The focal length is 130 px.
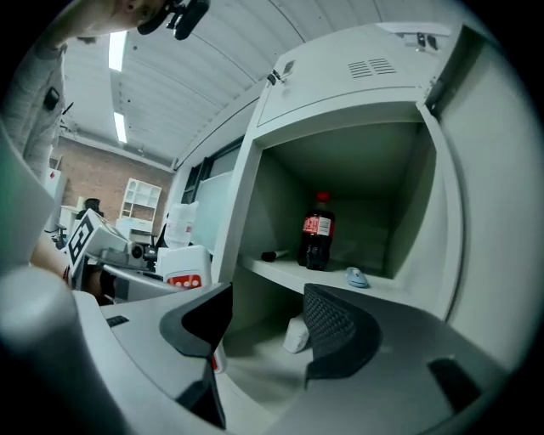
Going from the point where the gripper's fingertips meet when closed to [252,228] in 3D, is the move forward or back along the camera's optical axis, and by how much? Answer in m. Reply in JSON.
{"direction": "forward", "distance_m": 0.162}

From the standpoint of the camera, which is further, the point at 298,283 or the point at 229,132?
the point at 229,132

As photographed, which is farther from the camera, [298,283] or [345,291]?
[298,283]

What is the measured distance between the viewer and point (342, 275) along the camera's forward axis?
20.2cm

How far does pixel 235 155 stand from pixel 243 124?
53.2 centimetres

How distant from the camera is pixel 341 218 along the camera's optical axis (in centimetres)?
44.9

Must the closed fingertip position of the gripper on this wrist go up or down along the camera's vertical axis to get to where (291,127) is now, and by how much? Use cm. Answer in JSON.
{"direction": "up", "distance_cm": 18.9}

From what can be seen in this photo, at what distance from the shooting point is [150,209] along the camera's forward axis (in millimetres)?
2937

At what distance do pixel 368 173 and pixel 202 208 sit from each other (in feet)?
7.814

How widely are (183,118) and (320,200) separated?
2.800 metres

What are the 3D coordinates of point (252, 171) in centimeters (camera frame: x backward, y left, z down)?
(-21.0, 2.9, -8.5)

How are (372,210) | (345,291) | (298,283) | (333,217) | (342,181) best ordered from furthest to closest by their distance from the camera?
(372,210) > (342,181) > (333,217) > (298,283) > (345,291)

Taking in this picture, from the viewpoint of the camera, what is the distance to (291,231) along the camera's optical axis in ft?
1.254

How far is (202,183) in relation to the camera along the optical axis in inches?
97.71

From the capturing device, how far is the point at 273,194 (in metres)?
0.308

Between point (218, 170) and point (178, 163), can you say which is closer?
point (218, 170)

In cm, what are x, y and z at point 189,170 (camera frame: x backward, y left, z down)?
(-310.4, 223.0, -141.6)

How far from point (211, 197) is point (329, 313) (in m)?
2.248

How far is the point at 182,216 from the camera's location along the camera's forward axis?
1.093 metres

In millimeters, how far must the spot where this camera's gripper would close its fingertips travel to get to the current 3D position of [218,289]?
39

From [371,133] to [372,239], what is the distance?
1.172 feet

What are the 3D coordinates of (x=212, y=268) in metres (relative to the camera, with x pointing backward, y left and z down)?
(-0.193, 0.092, 0.077)

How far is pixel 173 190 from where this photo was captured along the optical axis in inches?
114.73

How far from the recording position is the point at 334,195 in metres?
0.439

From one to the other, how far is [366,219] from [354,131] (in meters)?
0.349

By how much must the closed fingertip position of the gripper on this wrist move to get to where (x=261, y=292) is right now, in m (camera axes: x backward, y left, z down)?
(-0.202, 0.013, 0.134)

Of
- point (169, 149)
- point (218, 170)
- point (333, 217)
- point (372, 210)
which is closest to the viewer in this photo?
point (333, 217)
